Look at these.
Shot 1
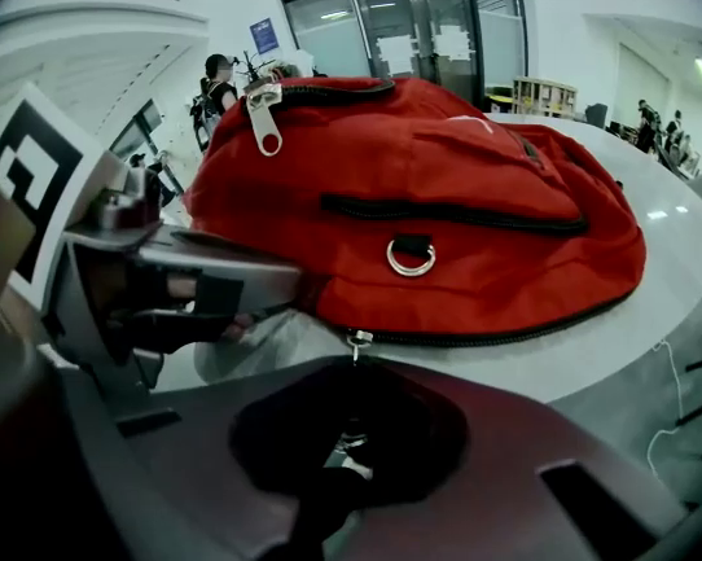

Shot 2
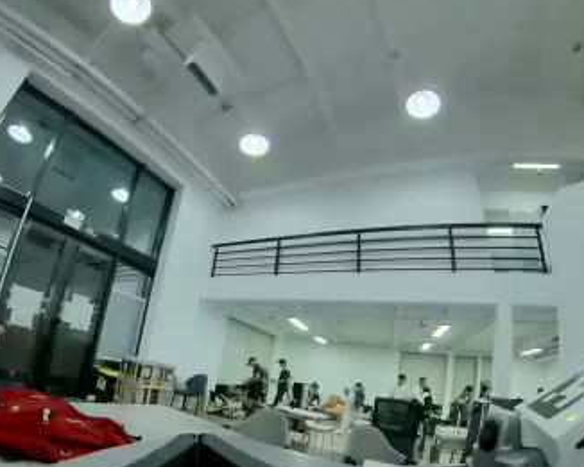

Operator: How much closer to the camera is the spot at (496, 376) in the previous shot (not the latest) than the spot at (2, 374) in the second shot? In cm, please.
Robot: 164.2 centimeters.
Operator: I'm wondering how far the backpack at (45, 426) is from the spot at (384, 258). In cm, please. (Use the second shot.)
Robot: About 482.9 centimeters.
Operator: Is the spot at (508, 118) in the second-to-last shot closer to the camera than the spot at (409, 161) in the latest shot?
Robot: Yes.
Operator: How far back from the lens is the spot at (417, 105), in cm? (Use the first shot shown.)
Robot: About 15.8 centimeters.
